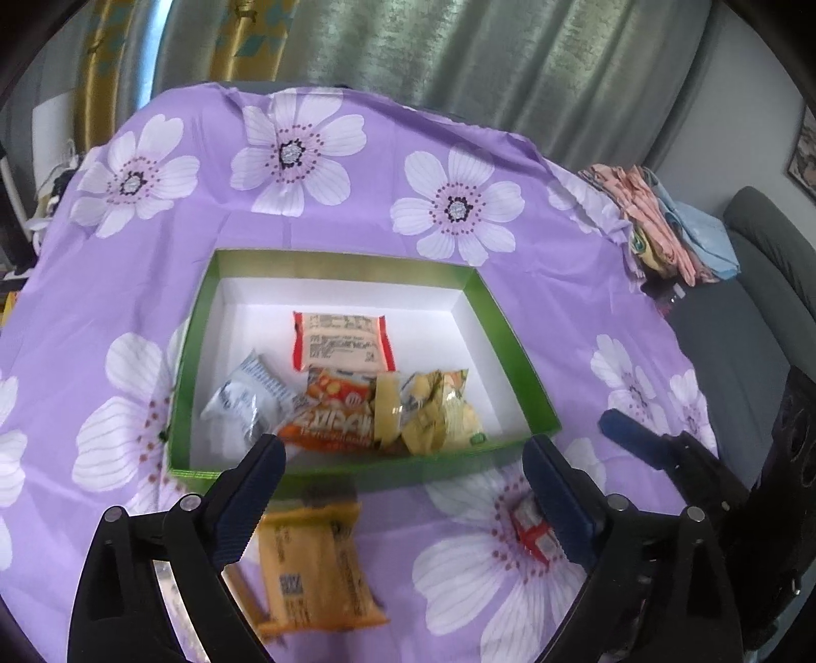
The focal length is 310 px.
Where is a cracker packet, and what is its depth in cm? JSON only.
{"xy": [355, 343], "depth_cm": 28.9}
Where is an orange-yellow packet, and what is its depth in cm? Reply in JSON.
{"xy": [315, 583], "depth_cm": 14.0}
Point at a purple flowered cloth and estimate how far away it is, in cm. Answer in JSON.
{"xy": [210, 167], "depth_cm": 37.6}
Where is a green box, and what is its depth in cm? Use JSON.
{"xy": [383, 473], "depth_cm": 17.8}
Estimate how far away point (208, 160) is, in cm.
36.7
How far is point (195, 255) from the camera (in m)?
0.31
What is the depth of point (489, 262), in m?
0.48
